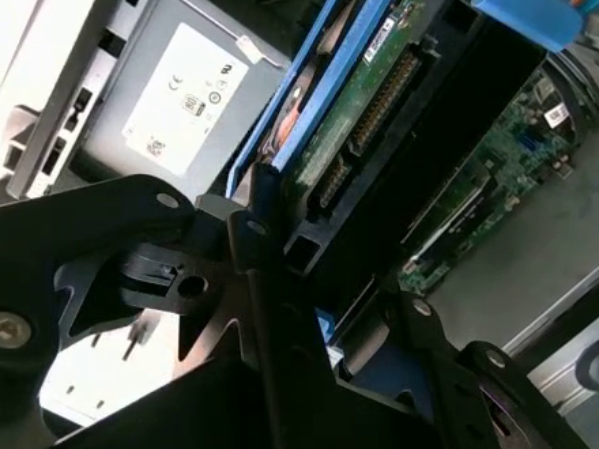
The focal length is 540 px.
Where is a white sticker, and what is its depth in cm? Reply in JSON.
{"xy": [192, 85], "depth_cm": 29.8}
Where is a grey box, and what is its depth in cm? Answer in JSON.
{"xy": [168, 125], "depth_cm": 31.1}
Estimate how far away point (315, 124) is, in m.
0.15
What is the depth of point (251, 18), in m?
0.28
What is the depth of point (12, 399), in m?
0.07
